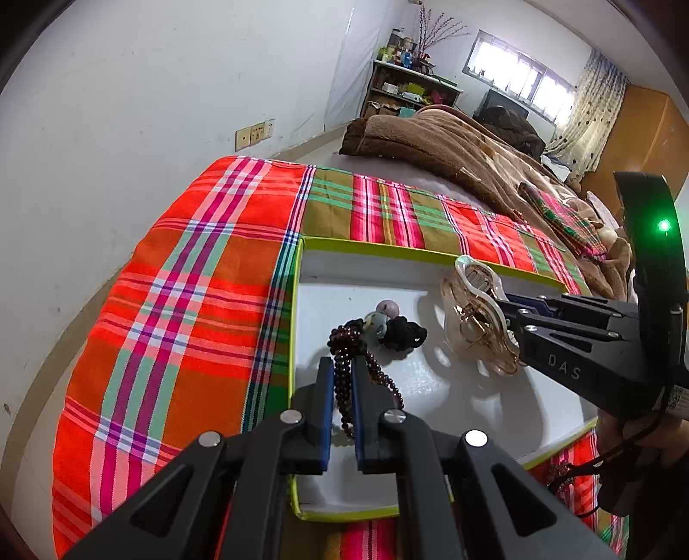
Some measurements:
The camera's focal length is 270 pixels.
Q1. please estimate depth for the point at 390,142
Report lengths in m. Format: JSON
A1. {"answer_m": 0.371}

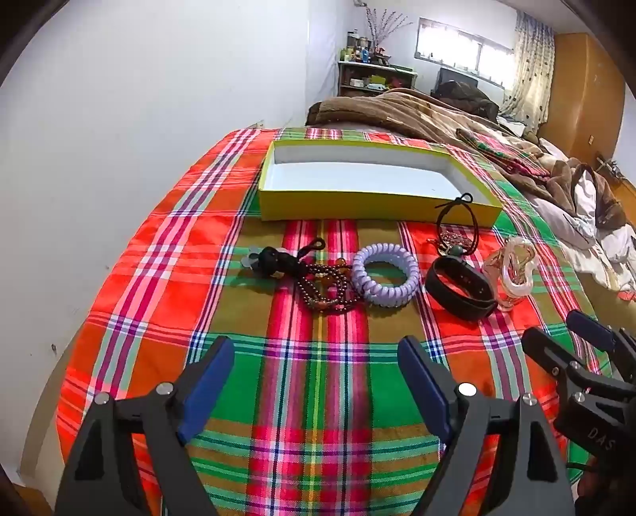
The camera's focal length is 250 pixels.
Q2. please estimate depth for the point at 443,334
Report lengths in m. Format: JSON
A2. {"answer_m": 0.153}

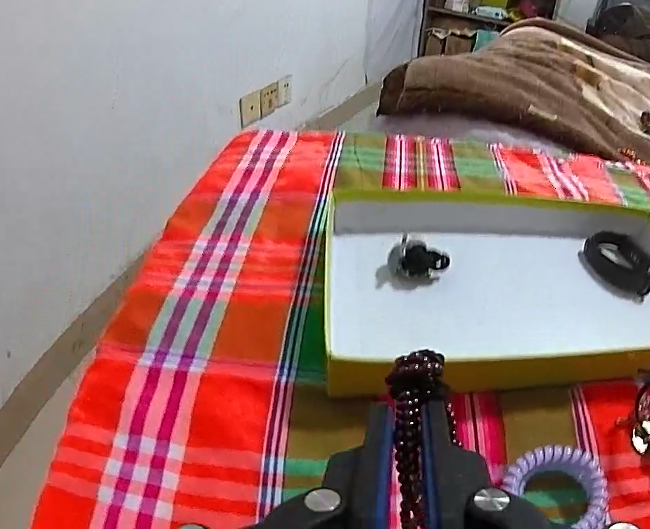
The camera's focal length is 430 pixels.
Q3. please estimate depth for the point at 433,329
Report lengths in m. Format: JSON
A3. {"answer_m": 0.245}

